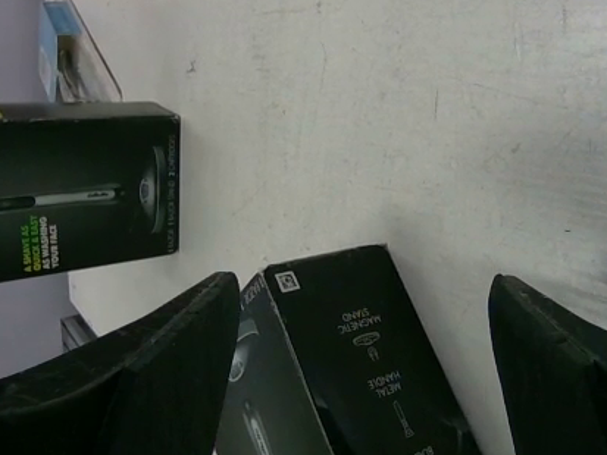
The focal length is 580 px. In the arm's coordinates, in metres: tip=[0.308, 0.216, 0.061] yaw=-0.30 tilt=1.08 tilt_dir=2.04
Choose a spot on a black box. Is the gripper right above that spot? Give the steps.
Black box: at (349, 452)
Going straight down, the gripper lands at: (498, 245)
Gap right in the image: about -0.012 m
Gap up in the image: about -0.059 m
Image right, in the arm's axes = (cos(yaw), sin(yaw)) = (cos(-0.30), sin(-0.30)) = (0.955, -0.296)
Image up, in the arm's axes = (-sin(yaw), cos(yaw)) = (0.296, 0.955)
Move = gap right * image right + gap up * image up = -0.012 * (0.955, -0.296) + (-0.059) * (0.296, 0.955) = (-0.029, -0.053) m
Goal = tip + move = (0.308, 0.216) + (-0.029, -0.053) = (0.279, 0.163) m
Length of the move = sqrt((-0.029)^2 + (-0.053)^2) = 0.060 m
Lined up (within 0.02 m)? 0.060 >= 0.02, so no
